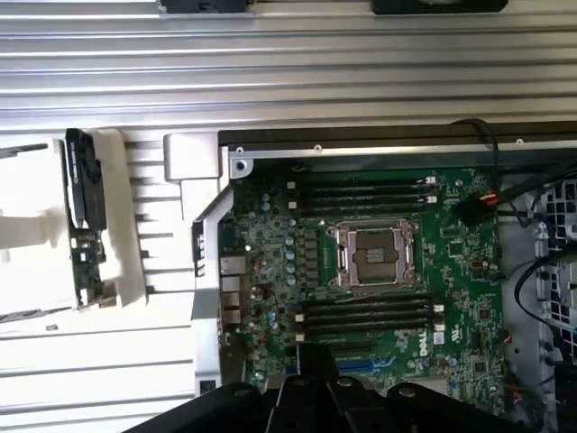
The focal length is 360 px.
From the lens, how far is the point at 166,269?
1.285ft

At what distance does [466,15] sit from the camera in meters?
0.416

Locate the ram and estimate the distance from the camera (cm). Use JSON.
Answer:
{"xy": [87, 253], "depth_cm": 31.8}

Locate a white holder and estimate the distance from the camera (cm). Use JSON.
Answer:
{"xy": [127, 271], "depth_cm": 37.4}

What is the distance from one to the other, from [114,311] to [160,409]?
11.9 centimetres

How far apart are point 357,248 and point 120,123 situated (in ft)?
0.965

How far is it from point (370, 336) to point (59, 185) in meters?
0.372

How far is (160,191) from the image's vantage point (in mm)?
392

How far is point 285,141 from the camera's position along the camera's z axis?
22.9 cm

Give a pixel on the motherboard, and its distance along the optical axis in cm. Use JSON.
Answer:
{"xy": [460, 271], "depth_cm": 39.1}

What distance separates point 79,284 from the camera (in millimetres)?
306

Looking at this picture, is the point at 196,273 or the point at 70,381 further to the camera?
the point at 70,381

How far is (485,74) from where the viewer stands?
0.415m

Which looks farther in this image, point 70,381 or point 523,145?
point 70,381

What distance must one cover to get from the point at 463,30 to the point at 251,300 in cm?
39.9

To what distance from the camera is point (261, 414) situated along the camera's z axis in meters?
0.103

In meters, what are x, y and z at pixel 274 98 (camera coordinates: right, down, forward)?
(-0.015, -0.137, 0.399)

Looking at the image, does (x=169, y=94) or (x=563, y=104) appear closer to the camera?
(x=169, y=94)

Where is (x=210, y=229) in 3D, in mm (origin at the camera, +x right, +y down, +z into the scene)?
(-52, 6, 241)

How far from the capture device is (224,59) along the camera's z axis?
39.5cm
